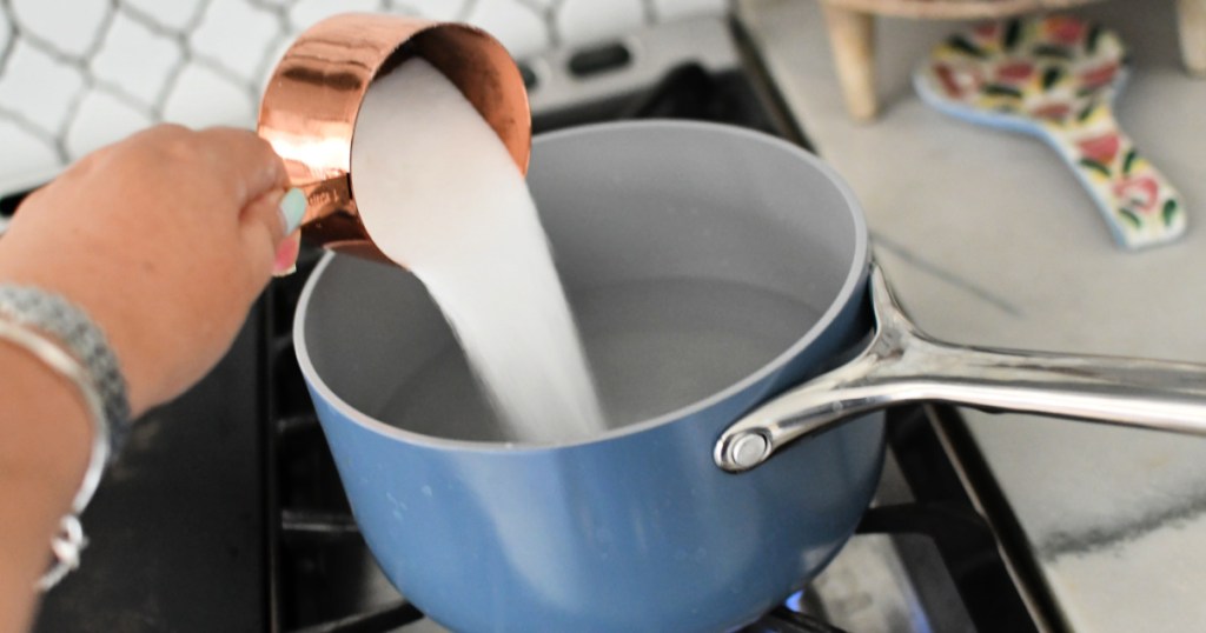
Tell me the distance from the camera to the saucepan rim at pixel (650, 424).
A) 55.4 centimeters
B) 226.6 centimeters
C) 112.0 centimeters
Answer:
A
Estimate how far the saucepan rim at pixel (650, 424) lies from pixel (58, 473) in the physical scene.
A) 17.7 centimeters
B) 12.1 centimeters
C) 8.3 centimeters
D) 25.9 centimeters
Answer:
A
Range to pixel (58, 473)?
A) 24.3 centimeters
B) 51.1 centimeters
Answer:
B
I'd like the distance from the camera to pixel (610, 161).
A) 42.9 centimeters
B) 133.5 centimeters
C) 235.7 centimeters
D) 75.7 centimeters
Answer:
D
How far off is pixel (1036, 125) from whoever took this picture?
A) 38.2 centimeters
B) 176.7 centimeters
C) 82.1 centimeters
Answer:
C
